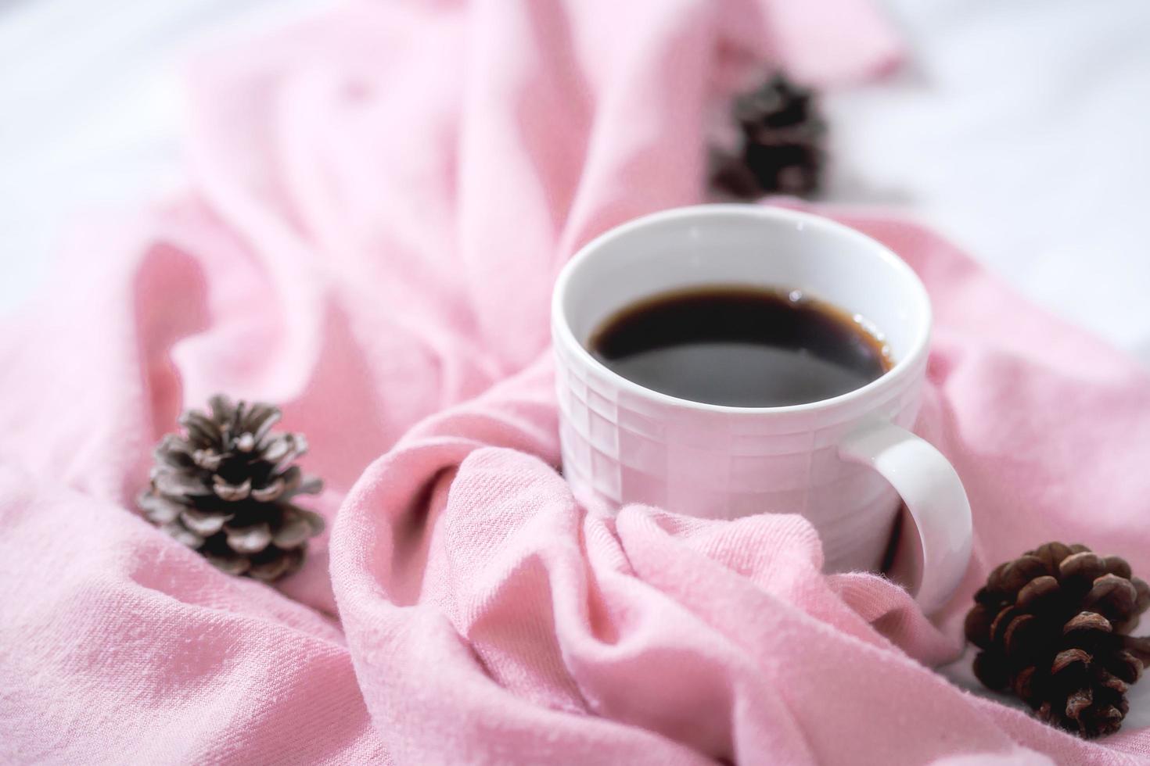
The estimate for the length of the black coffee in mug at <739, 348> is 7.2 cm.
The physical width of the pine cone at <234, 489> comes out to 4.5 cm.
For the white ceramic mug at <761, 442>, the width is 7.0 cm.
